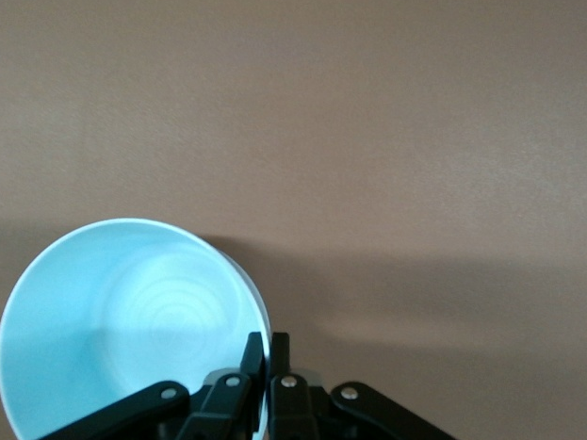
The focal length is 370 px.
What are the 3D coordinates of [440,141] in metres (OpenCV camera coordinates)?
(0.077, -0.041, 0.190)

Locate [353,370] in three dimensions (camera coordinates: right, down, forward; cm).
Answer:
(3.2, 8.1, 19.4)

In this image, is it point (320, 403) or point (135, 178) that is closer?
point (320, 403)

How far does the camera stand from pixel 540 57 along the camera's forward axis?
18.9cm

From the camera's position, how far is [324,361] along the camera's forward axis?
0.194 metres

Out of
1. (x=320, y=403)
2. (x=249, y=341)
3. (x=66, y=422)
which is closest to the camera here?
(x=320, y=403)

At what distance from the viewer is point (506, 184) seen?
0.627 feet

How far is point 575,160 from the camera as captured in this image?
0.191 m

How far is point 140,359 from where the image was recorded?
7.39 inches

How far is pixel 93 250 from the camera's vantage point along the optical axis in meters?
0.164

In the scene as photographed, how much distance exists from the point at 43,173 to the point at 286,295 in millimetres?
141

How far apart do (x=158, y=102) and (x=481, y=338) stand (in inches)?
8.32

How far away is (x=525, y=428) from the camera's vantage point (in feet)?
0.645

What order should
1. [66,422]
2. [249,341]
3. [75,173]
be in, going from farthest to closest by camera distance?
[75,173], [66,422], [249,341]

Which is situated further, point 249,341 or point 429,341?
point 429,341

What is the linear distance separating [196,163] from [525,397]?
0.217 meters

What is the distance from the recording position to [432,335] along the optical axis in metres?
0.194

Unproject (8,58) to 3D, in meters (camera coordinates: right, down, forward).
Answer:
(-0.145, -0.082, 0.185)

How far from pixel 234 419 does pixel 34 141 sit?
176 mm

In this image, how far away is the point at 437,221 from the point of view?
0.628 ft

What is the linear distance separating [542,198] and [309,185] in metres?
0.124

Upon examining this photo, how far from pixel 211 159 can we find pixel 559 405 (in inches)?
9.06

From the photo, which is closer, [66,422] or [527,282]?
[66,422]
